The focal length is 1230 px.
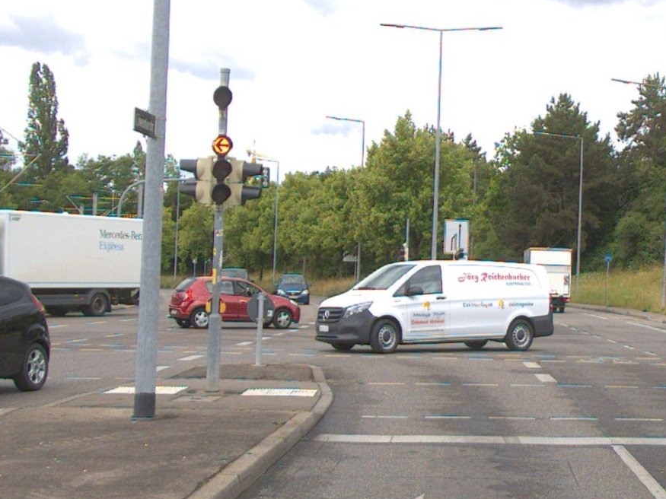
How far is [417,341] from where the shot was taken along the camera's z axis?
25.4 metres

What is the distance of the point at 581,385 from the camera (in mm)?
17366

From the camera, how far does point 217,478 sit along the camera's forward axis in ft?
27.8

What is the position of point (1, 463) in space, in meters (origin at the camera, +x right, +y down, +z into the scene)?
(-2.35, 1.46, 9.14)

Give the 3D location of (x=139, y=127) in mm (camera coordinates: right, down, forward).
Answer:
(-1711, -1039, 11338)

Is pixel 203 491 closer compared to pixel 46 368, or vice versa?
pixel 203 491

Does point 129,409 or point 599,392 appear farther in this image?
point 599,392

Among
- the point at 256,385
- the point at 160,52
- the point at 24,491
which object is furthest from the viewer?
the point at 256,385

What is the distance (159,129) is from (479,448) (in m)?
4.13

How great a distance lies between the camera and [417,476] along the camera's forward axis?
30.7ft

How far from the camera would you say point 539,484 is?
9.02 m

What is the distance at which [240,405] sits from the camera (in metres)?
14.2

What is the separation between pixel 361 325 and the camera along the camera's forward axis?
986 inches

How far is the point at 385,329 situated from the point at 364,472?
50.2 feet

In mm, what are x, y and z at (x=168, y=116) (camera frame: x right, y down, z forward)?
(-1538, -1201, 11983)

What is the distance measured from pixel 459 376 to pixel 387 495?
1025 centimetres

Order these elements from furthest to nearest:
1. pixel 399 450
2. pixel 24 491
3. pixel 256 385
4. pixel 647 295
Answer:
1. pixel 647 295
2. pixel 256 385
3. pixel 399 450
4. pixel 24 491

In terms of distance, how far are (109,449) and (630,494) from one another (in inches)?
158

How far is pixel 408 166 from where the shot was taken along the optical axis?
6991cm

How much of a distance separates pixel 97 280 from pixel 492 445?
123ft

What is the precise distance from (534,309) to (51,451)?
59.7ft

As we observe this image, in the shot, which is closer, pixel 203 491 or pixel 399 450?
pixel 203 491

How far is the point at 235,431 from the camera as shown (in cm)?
1077
